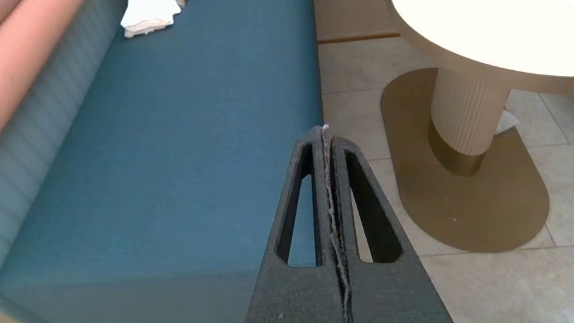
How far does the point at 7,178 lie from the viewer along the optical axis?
2.188 ft

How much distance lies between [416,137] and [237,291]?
0.871 m

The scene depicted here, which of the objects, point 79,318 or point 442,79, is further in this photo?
point 442,79

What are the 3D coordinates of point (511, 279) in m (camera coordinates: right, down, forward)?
(0.537, 0.283, 0.980)

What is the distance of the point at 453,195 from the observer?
114.5 cm

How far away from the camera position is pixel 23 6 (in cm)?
70.8

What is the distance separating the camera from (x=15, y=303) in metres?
0.645

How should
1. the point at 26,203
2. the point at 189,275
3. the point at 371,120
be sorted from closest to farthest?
the point at 189,275 < the point at 26,203 < the point at 371,120

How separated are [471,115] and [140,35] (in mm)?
858

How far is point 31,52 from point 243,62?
1.301 feet

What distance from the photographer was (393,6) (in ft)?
1.421

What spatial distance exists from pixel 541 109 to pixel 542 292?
631 mm

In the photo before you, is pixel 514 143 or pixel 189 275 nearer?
pixel 189 275

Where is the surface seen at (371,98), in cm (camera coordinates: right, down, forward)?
(29.3, -22.1, 143.0)

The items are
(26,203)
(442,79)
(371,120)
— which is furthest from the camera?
(371,120)

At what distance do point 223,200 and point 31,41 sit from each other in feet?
1.445

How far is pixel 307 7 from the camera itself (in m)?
1.036

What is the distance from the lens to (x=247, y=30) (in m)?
0.972

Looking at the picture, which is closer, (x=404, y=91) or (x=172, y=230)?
(x=172, y=230)

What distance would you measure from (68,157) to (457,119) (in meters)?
0.912

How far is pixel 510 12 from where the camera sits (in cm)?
40.6

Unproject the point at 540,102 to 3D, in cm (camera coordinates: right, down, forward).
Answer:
(82.7, -19.2, 133.1)

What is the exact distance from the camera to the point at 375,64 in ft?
5.062
